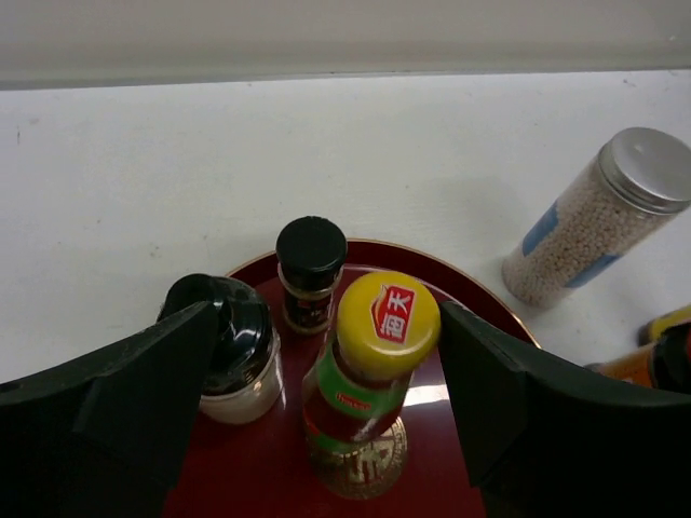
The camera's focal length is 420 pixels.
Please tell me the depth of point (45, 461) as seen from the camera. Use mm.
66
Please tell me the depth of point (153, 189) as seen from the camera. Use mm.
380
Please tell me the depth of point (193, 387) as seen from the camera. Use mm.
129
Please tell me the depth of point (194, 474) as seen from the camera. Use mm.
273
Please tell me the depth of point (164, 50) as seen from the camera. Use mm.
456
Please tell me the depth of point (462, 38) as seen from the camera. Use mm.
498
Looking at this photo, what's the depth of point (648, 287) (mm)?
380
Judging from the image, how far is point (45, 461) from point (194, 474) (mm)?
237
